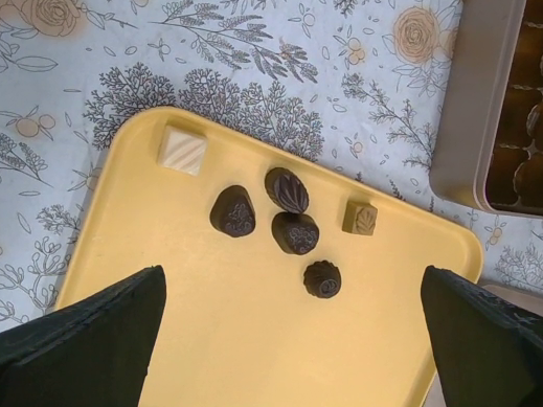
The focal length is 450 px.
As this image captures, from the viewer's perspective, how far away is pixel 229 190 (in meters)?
0.305

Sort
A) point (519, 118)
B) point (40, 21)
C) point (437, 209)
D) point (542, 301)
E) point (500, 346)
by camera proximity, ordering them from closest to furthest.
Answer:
point (500, 346), point (40, 21), point (519, 118), point (437, 209), point (542, 301)

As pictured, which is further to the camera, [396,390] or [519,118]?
[396,390]

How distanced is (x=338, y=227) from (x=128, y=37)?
190 mm

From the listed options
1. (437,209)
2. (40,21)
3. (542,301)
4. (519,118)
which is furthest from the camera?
(542,301)

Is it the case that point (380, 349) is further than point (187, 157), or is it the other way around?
point (380, 349)

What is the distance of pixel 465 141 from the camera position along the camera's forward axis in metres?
0.319

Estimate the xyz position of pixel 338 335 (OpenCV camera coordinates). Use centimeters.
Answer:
(5.4, 10.7, 35.7)

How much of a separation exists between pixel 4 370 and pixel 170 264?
9.45 inches

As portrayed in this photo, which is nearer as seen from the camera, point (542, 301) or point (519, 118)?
point (519, 118)

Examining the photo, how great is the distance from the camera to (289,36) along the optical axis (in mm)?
304

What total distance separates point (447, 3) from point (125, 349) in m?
0.332

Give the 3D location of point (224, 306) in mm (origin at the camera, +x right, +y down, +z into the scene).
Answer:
(-33, 74, 324)

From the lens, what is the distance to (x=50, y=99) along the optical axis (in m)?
0.272

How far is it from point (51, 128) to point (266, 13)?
15.0 centimetres

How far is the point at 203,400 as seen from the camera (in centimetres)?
33.3

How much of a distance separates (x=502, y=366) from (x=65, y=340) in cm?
8.7

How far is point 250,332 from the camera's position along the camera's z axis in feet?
1.095

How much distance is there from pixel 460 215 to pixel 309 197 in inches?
5.59

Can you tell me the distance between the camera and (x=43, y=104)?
0.890 feet

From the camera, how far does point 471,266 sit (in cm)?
37.8

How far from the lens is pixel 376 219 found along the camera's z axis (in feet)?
1.089

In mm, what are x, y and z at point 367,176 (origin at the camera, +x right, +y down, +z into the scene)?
(74, -20, 340)
